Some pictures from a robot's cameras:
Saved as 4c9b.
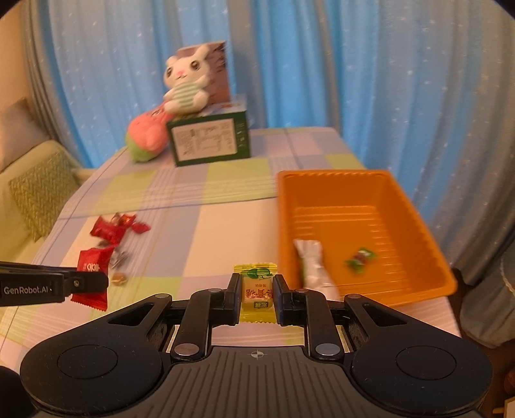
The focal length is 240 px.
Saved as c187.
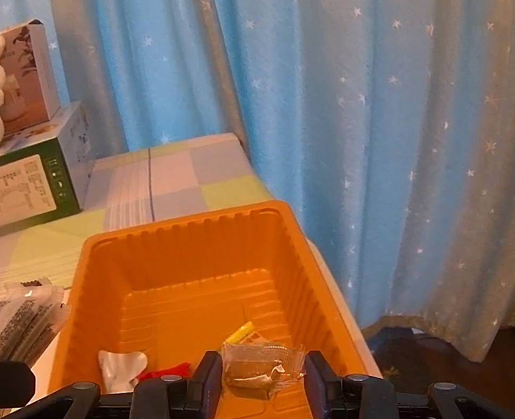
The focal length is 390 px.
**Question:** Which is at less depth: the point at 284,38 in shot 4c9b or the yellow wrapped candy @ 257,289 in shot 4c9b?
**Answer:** The yellow wrapped candy @ 257,289 in shot 4c9b, I think.

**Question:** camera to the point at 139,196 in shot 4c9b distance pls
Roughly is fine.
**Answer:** Somewhere near 527 mm.

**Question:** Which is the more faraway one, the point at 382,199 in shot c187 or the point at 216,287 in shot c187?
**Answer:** That would be the point at 382,199 in shot c187.

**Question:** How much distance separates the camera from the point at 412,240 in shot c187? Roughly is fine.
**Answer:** I'd say 1042 mm.

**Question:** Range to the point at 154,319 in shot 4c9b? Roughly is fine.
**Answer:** Maybe 70 mm.

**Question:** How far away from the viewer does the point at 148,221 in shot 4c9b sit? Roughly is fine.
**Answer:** 456 mm from the camera.

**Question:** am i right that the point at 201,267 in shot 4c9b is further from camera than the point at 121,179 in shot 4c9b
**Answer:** no

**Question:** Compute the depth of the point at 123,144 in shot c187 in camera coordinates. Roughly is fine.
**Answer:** Roughly 842 mm.

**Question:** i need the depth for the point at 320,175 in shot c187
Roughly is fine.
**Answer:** Around 932 mm.

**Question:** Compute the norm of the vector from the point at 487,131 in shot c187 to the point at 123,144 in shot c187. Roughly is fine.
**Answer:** Just about 839 mm.

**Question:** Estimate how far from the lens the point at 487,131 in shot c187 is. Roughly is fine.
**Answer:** It's about 827 mm away.

